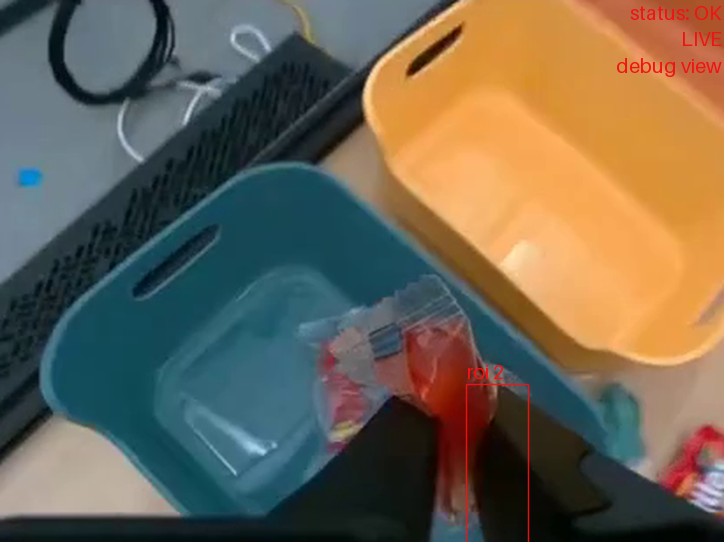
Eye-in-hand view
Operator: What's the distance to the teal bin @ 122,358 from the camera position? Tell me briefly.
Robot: Estimated at 24.9 cm.
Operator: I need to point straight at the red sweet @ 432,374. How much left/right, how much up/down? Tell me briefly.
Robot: That's 0.7 cm to the left and 1.3 cm up.
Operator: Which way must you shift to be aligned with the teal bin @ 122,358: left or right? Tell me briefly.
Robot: Left, I think.
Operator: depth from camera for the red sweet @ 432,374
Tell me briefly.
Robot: The depth is 9.1 cm.
